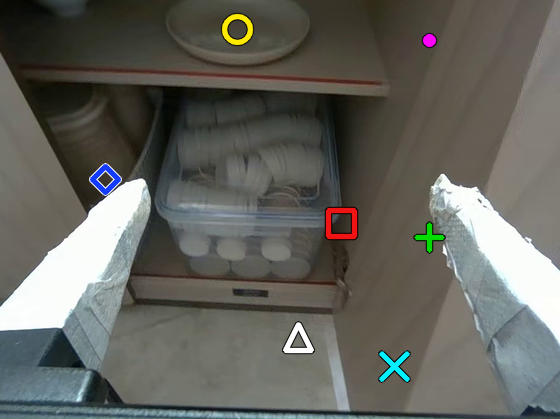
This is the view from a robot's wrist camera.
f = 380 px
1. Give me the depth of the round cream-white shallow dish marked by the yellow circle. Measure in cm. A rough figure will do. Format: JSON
{"result_cm": 58}
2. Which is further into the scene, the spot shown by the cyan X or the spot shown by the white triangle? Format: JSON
{"result": "spot shown by the white triangle"}
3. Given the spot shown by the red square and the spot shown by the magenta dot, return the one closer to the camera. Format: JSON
{"result": "spot shown by the magenta dot"}
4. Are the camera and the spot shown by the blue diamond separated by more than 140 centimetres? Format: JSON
{"result": false}
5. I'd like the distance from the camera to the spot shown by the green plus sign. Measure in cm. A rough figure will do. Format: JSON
{"result_cm": 38}
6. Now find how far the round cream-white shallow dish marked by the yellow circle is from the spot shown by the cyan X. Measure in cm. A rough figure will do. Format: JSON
{"result_cm": 53}
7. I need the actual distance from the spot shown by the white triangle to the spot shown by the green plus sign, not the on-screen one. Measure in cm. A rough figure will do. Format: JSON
{"result_cm": 50}
